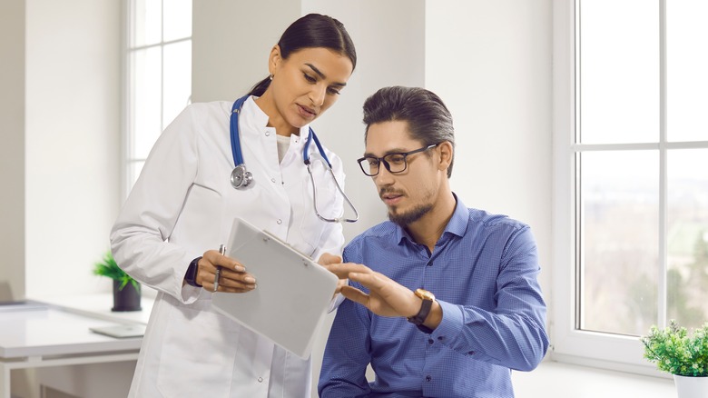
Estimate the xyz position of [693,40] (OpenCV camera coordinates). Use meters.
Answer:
(0.93, -0.43, 2.11)

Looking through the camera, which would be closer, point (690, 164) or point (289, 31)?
point (289, 31)

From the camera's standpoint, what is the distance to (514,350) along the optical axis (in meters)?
1.42

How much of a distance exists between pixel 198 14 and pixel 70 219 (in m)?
1.88

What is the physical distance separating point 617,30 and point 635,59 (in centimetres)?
11

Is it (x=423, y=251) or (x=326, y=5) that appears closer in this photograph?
(x=423, y=251)

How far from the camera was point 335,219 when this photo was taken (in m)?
1.67

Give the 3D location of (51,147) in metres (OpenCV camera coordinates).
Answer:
(-1.53, -0.26, 3.92)

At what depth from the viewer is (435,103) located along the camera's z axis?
1.63 m

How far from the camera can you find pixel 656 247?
2182 millimetres

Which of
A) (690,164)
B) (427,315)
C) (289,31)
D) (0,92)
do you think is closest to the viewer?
(427,315)

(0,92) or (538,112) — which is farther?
(0,92)

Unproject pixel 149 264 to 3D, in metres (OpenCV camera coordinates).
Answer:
(-0.39, 0.13, 1.47)

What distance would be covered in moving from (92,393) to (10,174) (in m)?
1.26

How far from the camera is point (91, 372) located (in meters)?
3.54

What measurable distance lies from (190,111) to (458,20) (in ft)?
3.17

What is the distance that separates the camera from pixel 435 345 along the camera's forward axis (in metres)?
1.57

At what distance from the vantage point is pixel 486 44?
7.58ft

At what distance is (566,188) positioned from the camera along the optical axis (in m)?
2.37

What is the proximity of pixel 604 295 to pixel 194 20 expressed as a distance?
5.10ft

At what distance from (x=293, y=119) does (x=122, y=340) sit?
4.61 ft

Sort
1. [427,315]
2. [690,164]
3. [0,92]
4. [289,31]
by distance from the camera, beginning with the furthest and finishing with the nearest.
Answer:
[0,92] → [690,164] → [289,31] → [427,315]

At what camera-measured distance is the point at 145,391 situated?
1.55 metres
